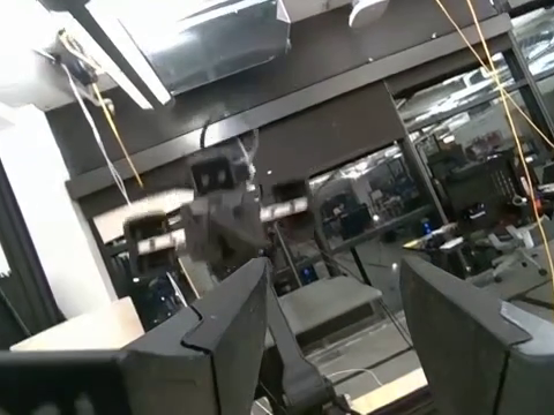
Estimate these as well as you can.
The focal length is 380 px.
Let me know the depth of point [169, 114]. roughly 3.78 metres
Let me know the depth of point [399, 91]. roughly 3.89 metres
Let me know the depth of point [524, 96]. roughly 3.91 metres
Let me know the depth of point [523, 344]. roughly 0.06 metres
